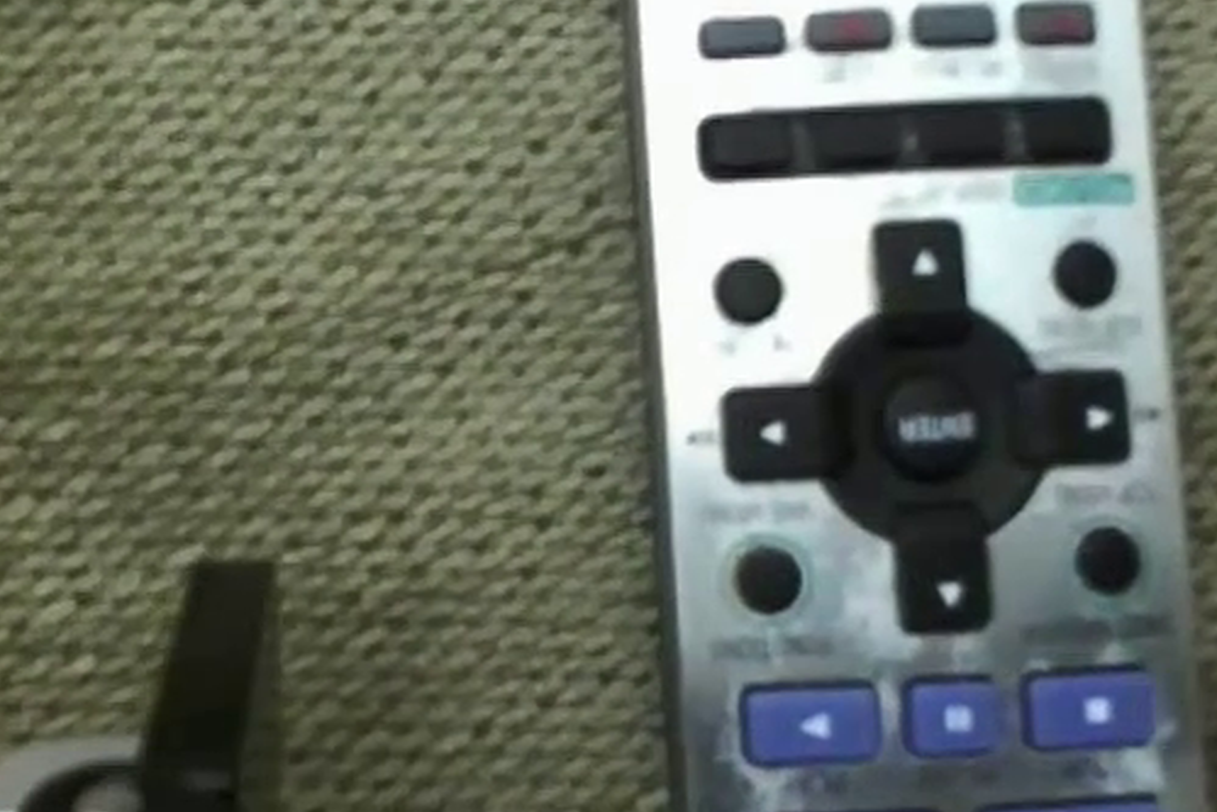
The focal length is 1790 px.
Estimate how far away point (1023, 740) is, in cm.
16.6
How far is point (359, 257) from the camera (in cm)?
18.8
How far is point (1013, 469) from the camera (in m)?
0.168
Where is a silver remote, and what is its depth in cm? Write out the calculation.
Pixel: (923, 530)
Edges: (655, 364), (1165, 323)
Span in pixels = √((1165 − 655)² + (364 − 323)²) = 512 px
Actual span ≈ 4.9 cm
Depth = focal length × actual span ÷ span in pixels = 1790 × 4.9 ÷ 512 = 17.1 cm
